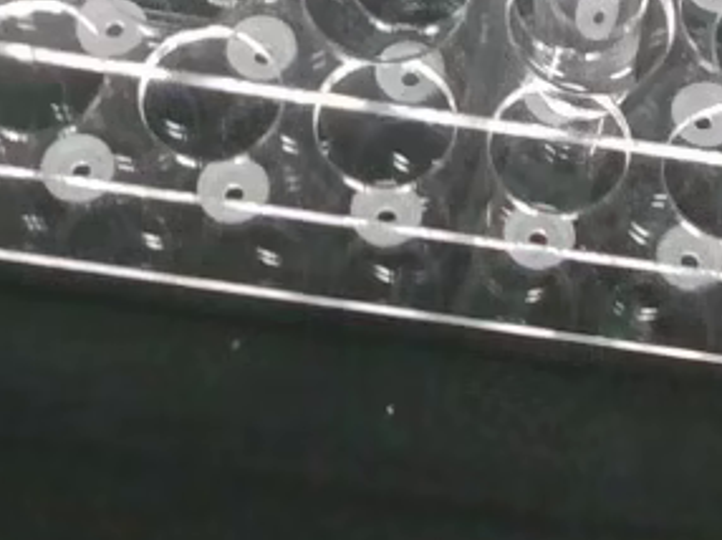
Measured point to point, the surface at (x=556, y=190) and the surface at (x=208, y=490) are 72 mm apart.
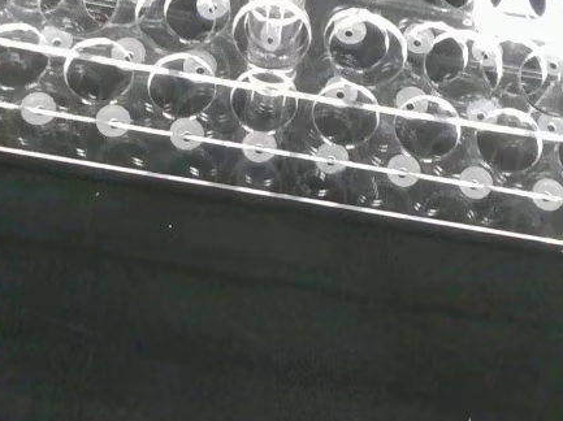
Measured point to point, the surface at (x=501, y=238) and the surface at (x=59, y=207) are 144 mm apart.
